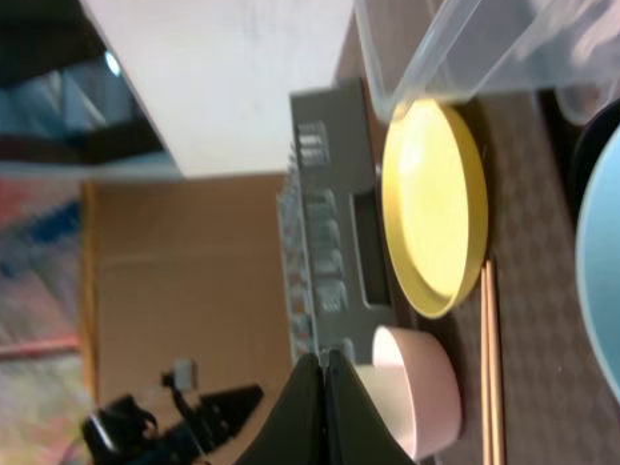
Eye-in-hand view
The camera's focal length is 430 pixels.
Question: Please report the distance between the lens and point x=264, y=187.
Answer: From the viewpoint of this photo, point x=264, y=187 is 119.2 cm away.

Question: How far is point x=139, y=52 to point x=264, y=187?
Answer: The Euclidean distance from point x=139, y=52 to point x=264, y=187 measures 56.5 cm.

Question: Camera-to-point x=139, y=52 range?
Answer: The estimated depth of point x=139, y=52 from the camera is 66.6 cm.

